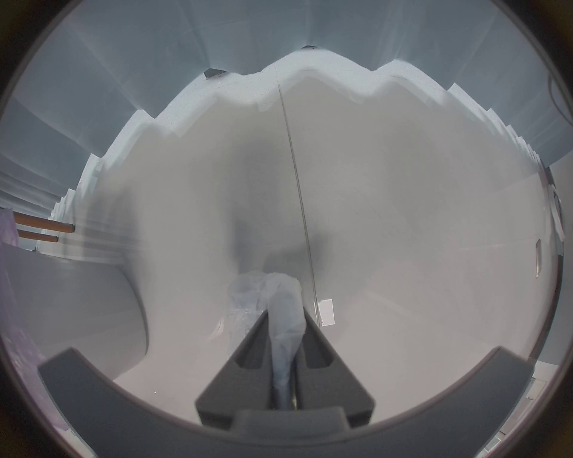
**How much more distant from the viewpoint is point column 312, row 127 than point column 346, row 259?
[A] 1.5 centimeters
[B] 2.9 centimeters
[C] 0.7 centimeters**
B

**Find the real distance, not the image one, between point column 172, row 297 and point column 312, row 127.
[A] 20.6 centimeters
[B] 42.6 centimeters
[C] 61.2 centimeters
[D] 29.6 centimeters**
D

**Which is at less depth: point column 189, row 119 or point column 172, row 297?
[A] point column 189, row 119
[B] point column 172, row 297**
B

